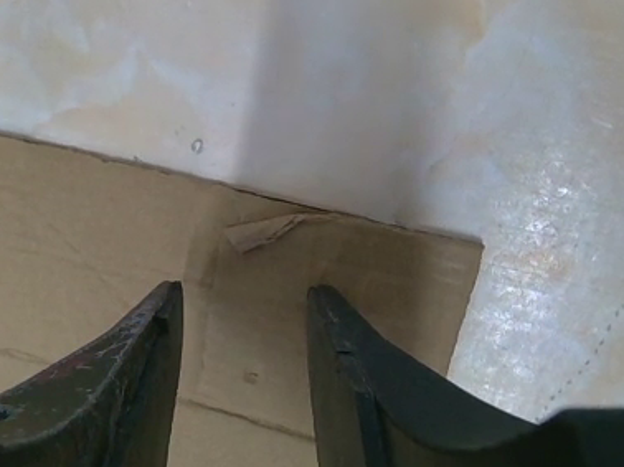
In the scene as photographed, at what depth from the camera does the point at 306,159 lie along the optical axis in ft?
0.478

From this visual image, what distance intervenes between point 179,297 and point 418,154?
0.198ft

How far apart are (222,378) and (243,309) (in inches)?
0.81

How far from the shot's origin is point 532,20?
0.432ft

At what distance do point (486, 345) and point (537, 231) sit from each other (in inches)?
1.15

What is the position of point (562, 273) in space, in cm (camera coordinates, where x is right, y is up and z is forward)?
(5.4, -0.9, 14.6)

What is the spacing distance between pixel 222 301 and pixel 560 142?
0.276 feet

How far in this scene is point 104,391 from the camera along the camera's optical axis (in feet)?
0.268

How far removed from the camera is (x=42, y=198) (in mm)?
156

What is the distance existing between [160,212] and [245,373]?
1.81 inches

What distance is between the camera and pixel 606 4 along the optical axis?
129 millimetres

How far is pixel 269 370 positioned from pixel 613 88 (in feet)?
0.325

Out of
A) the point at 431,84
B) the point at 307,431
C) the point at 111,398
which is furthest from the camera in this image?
the point at 307,431

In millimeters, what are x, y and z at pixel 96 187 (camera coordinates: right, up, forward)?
(-53, 11, 154)

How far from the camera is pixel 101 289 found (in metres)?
0.162

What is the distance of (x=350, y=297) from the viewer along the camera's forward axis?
15.4 centimetres

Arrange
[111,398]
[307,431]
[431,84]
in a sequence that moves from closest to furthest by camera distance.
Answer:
[111,398] → [431,84] → [307,431]

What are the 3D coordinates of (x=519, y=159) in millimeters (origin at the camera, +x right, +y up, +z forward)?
(43, 16, 140)

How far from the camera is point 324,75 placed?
140mm

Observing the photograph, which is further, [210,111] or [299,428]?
[299,428]

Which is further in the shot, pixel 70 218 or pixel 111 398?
pixel 70 218

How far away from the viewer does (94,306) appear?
163 mm

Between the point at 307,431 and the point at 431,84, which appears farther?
the point at 307,431
